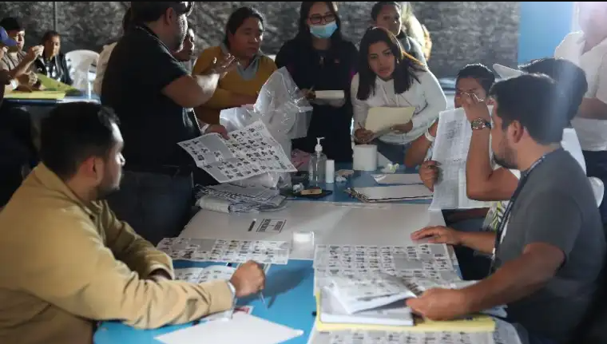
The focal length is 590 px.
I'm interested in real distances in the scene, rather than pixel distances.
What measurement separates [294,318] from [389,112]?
138 centimetres

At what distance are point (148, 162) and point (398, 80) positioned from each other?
3.84 ft

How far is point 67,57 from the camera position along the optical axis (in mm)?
5051

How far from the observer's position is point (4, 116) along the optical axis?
91.7 inches

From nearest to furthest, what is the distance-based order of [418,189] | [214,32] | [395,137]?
1. [418,189]
2. [395,137]
3. [214,32]

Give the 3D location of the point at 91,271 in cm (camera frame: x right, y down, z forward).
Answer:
(-38, 18, 107)

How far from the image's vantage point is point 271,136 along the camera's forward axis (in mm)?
2027

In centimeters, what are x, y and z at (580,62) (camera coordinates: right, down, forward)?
(105, -42, 226)

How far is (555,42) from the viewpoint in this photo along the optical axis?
3.09m

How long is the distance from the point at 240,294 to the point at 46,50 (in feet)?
13.0

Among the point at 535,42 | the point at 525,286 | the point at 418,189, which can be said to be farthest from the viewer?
the point at 535,42

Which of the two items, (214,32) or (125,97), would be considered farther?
(214,32)

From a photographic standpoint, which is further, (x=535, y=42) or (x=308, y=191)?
(x=535, y=42)

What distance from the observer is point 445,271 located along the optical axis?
1357 mm

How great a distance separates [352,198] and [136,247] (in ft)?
2.83

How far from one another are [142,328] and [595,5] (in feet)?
7.01

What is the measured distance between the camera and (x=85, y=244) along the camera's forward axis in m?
1.09

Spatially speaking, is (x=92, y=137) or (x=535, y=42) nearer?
(x=92, y=137)

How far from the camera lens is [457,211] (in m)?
2.13

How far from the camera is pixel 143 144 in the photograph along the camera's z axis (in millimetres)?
1844

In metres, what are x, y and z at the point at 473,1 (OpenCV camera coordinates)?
(1.49, -1.49, 5.20)

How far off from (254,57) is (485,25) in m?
3.17

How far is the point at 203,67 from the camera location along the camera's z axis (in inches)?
105
